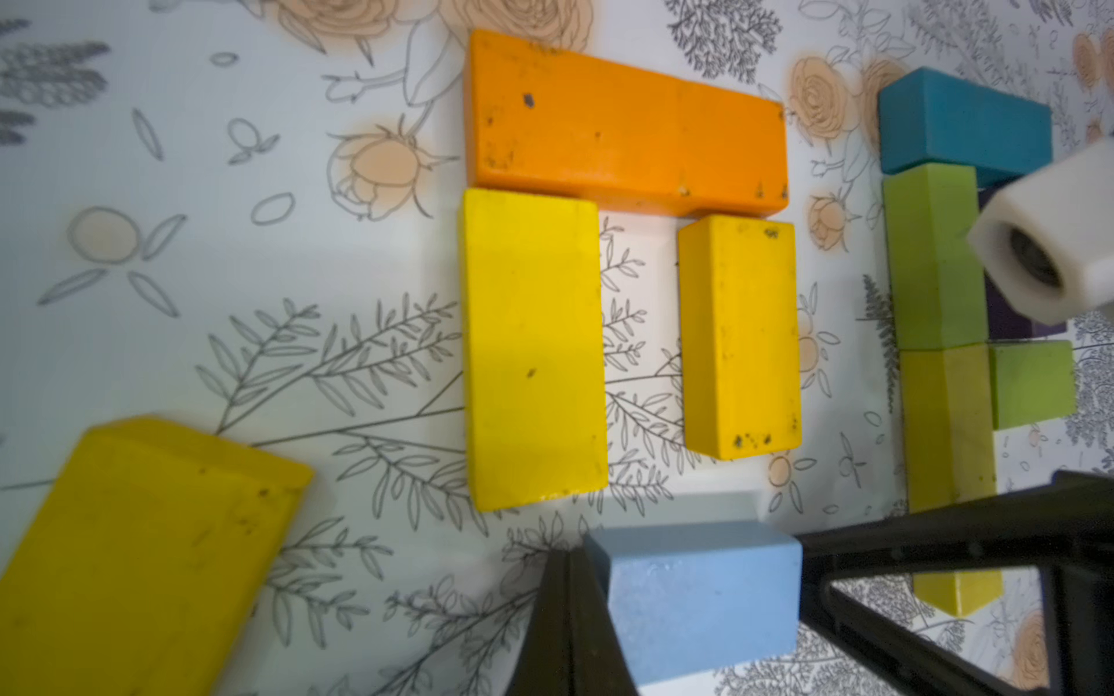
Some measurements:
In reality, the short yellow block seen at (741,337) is 32mm wide.
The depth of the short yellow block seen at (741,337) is 102mm.
